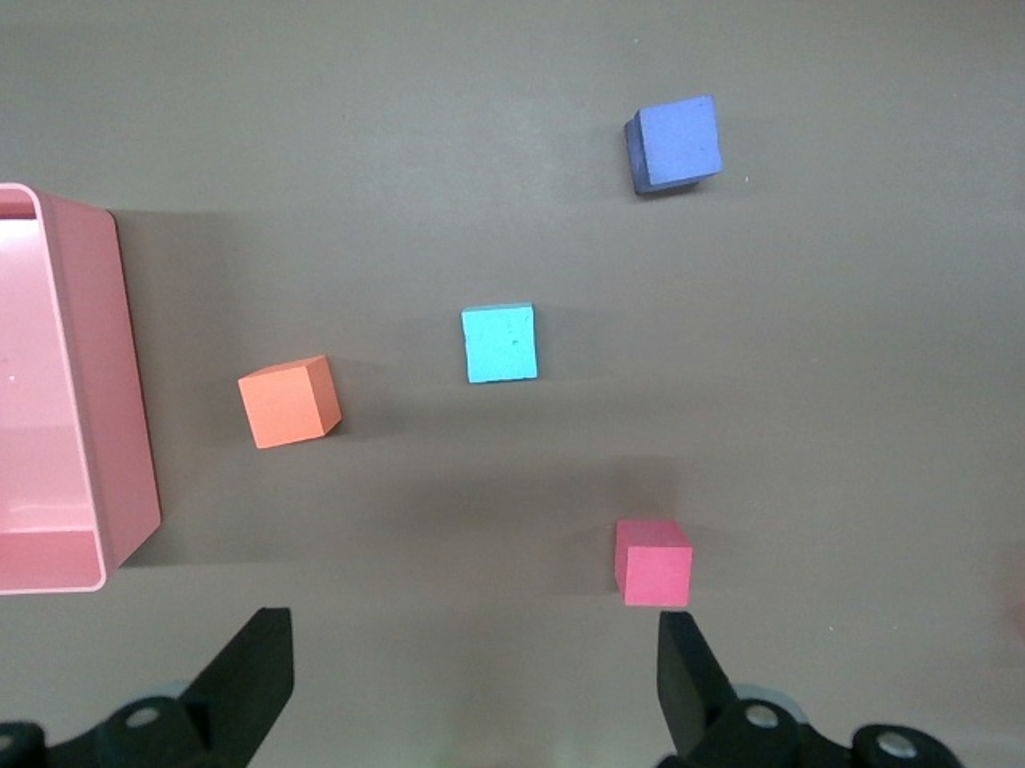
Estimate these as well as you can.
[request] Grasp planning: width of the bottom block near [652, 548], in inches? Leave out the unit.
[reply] 2.7
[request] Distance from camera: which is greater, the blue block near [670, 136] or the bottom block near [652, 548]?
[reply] bottom block
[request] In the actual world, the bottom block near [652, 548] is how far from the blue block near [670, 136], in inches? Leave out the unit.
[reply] 13.6
